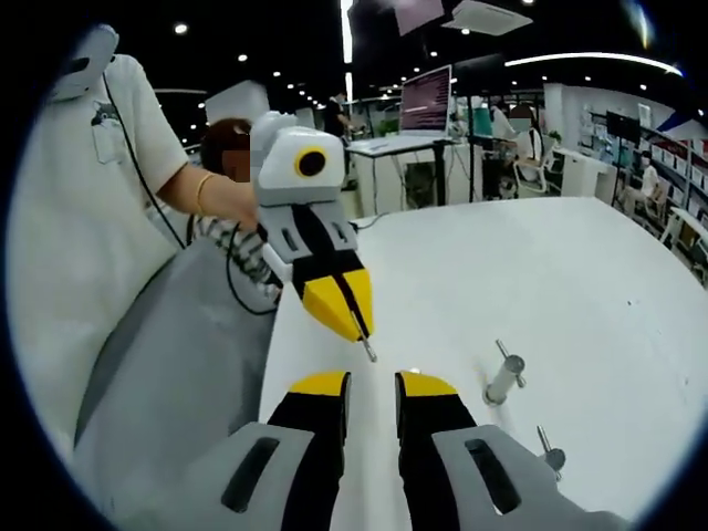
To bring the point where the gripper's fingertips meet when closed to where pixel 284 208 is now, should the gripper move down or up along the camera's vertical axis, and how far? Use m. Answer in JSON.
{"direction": "up", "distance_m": 0.114}

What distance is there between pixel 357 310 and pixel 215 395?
0.23 metres

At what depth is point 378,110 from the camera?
14.801 ft

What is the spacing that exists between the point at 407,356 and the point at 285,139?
0.801ft

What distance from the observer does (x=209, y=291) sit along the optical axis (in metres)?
0.26

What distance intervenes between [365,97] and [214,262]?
5724 millimetres

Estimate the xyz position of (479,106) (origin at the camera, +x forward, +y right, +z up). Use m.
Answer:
(1.341, 0.883, 1.270)

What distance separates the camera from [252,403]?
26.0cm

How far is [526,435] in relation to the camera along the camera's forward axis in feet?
0.46

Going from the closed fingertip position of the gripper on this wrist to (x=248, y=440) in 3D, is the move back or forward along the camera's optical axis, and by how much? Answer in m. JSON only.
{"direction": "back", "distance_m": 0.078}

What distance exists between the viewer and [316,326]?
1.013 feet

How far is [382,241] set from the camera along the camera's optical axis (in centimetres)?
47.9

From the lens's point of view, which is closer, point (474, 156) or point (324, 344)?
point (324, 344)

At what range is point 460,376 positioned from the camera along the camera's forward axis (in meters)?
0.22

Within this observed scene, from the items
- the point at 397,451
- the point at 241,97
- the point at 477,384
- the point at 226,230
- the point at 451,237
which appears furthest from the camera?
the point at 241,97

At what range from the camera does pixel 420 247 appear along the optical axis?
1.447 ft

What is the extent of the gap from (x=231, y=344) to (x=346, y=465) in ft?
0.71

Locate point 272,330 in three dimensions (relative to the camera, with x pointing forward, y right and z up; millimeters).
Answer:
(341, -147, -95)

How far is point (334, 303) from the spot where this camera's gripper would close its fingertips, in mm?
52

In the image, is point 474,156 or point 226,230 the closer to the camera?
point 226,230

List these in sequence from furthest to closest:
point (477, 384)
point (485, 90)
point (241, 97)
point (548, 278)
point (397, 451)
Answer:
point (241, 97), point (485, 90), point (548, 278), point (477, 384), point (397, 451)

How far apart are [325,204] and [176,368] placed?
244mm

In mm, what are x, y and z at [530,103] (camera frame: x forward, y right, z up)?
(3529, 4005, 4060)

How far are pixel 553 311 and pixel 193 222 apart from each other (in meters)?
0.91

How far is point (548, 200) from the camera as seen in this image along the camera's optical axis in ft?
1.90

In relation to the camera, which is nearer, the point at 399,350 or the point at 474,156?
the point at 399,350

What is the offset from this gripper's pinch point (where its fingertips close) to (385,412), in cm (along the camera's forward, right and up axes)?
(7.3, 1.5, -7.7)
